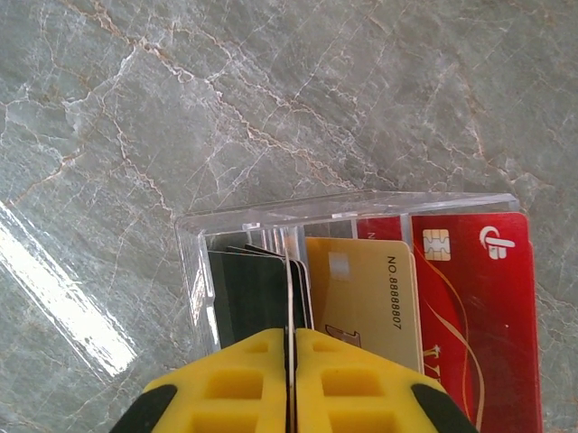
Query: Given the point at 455,225 and the point at 48,360, return the one farther from the camera. Use a full sentence.
Result: As for the point at 455,225 and the point at 48,360, the farther away is the point at 48,360.
Query: How far from the camera would you say the point at 219,126 is? I need it in cm. No need to be exact. Use a full sentence.
Result: The point at 219,126 appears at a camera distance of 16 centimetres.
Query: What distance separates the point at 230,27 from the camera? I need it in cm. No need to be exact. Use a full sentence.
Result: Measured from the camera, the point at 230,27 is 15 centimetres away.
